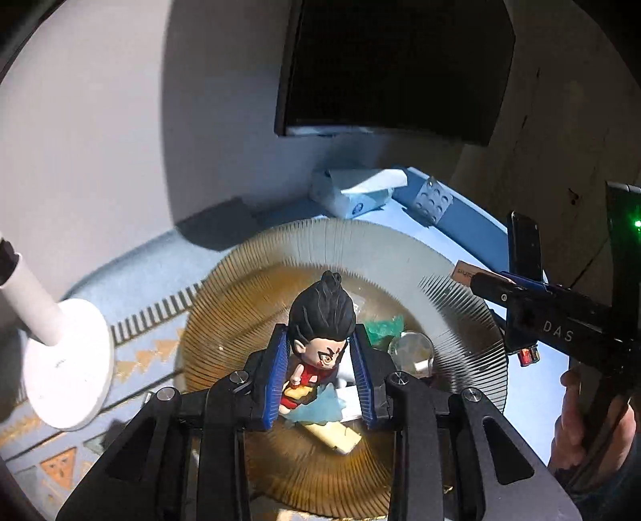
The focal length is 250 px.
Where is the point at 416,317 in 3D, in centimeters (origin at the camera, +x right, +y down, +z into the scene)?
(11.7, 5.9, 27.3)

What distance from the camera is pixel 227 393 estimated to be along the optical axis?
0.223 feet

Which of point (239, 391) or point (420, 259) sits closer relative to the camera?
point (239, 391)

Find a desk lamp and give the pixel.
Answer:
[66,365]

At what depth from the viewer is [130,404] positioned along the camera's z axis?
149 millimetres

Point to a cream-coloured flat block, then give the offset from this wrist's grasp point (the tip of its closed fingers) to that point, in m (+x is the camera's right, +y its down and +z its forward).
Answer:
(332, 434), offset (0.011, 0.093, 0.027)

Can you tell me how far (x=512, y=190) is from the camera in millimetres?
1549

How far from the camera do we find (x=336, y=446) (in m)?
0.151

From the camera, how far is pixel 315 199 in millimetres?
420

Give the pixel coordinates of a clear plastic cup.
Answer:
(412,348)

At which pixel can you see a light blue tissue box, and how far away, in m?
(353,192), 0.371 m

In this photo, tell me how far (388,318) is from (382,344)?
63mm

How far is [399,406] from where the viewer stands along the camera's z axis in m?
0.066

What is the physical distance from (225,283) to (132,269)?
165mm

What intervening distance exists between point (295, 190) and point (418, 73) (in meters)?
0.274

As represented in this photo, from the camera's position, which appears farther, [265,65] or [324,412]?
[265,65]

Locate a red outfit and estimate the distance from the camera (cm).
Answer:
(309, 375), 11.4 cm

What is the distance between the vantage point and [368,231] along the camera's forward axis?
0.268 metres

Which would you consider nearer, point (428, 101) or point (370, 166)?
point (428, 101)

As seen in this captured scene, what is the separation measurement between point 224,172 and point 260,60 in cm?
15.3

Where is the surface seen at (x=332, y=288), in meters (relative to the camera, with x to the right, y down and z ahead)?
(0.007, 0.010, 0.119)

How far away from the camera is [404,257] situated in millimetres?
269
